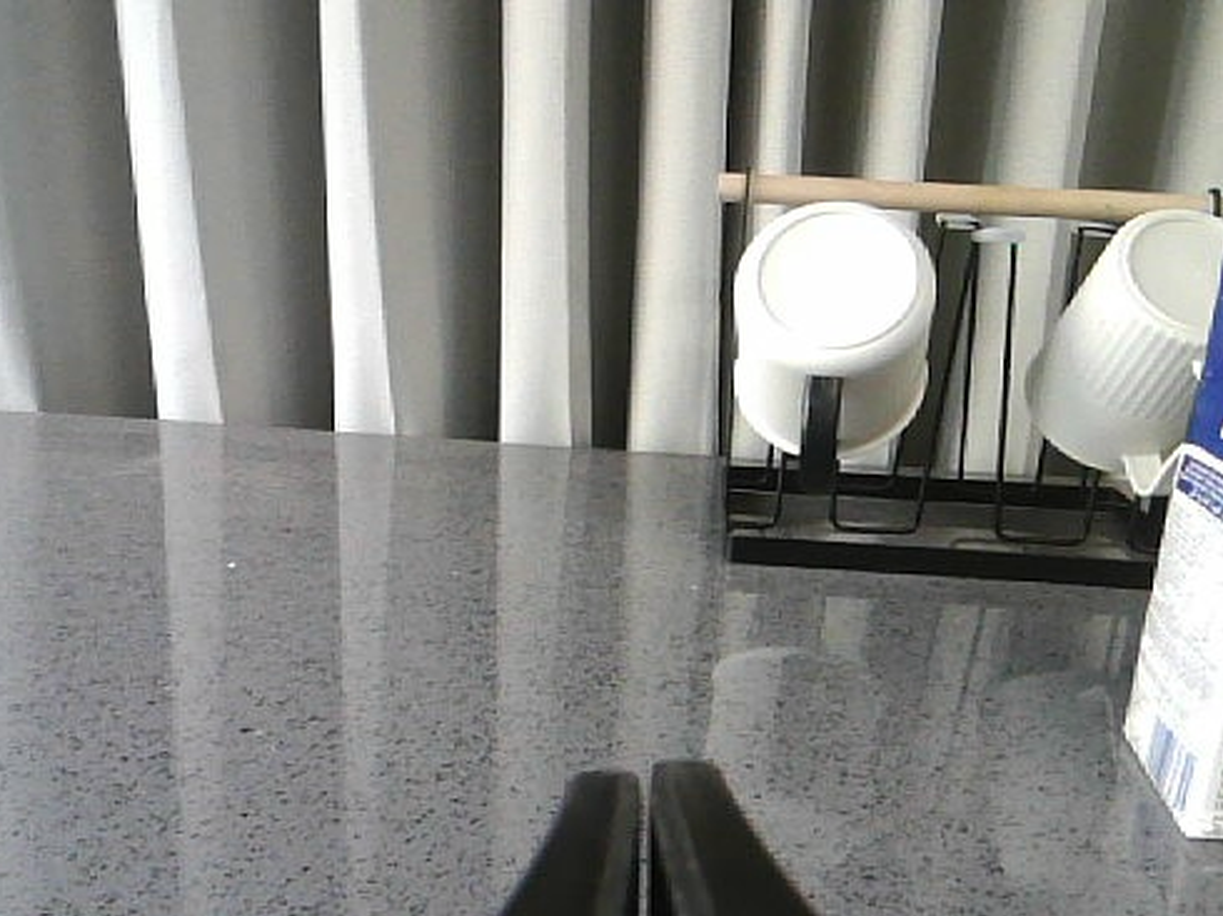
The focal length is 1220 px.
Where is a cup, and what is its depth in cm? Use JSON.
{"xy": [1111, 375], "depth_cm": 53.0}
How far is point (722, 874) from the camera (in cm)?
9.1
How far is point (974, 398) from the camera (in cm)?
70.2
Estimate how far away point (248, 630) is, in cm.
48.8
